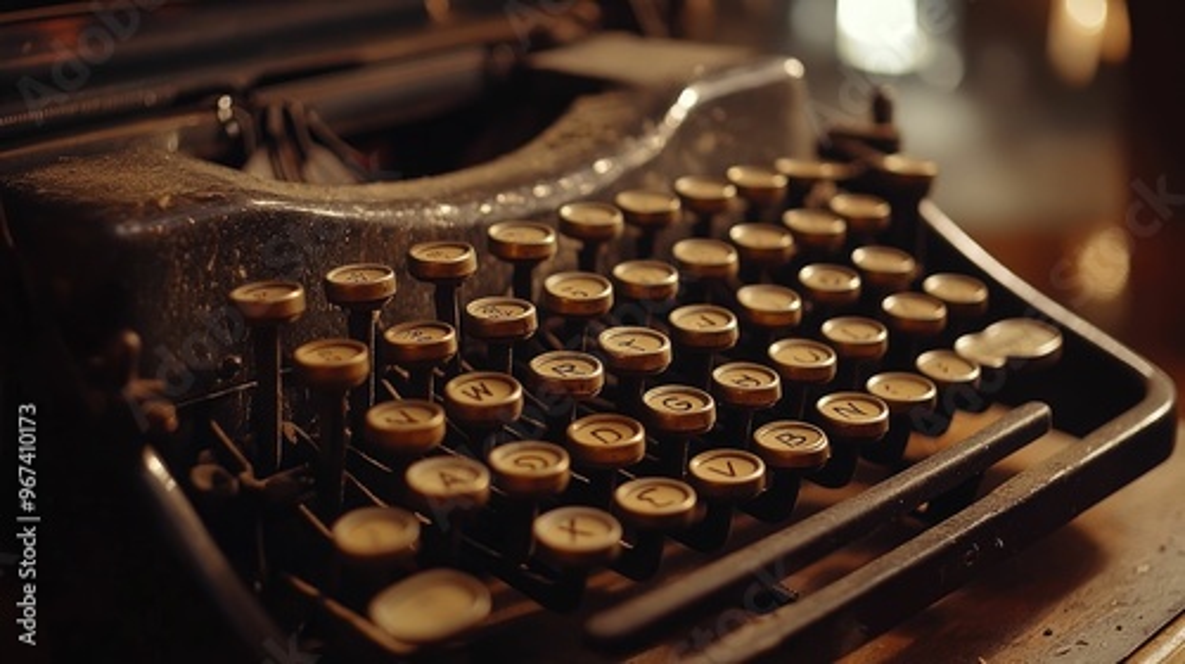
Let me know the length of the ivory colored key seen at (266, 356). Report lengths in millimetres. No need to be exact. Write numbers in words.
thirty-five millimetres
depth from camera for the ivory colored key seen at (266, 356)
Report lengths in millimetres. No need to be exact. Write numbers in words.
three hundred ninety-two millimetres
